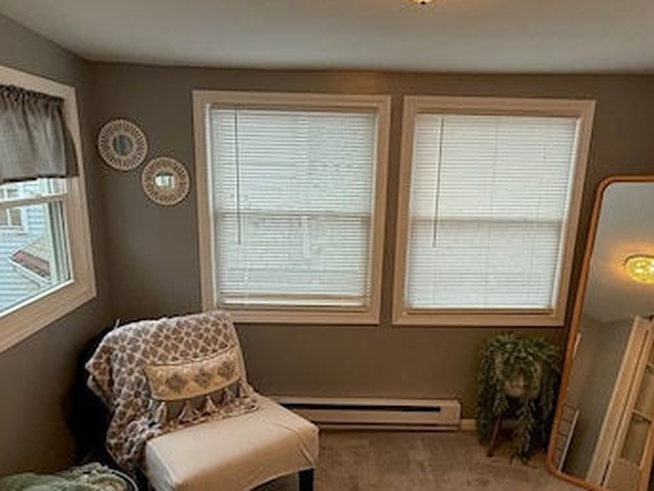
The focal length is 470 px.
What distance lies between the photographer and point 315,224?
2904 millimetres

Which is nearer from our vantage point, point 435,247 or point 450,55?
point 450,55

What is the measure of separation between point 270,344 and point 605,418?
199 cm

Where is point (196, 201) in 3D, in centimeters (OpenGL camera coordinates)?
(-77, 24, -286)

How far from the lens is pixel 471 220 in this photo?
2.88 metres

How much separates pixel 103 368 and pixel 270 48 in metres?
1.74

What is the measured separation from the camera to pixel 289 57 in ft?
8.16

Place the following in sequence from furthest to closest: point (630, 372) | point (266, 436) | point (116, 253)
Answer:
point (116, 253)
point (630, 372)
point (266, 436)

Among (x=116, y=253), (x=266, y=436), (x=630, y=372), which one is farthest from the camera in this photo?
(x=116, y=253)

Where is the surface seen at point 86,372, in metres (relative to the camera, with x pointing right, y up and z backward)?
(-1.22, -0.66, -2.39)

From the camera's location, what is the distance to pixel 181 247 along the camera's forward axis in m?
2.91

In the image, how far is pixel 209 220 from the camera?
2877mm

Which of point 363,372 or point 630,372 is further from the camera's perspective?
point 363,372

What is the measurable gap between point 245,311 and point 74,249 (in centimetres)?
101

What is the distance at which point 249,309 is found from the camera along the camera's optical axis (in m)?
2.96

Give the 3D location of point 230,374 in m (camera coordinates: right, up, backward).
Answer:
(-0.48, -0.67, -2.35)

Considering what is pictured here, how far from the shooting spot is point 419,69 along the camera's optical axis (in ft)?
8.75

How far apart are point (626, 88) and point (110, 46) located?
2.75 meters

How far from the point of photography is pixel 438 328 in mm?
2951

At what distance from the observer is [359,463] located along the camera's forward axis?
2.61m

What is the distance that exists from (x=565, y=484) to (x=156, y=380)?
7.30 feet

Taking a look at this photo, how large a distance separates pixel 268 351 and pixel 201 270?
662mm
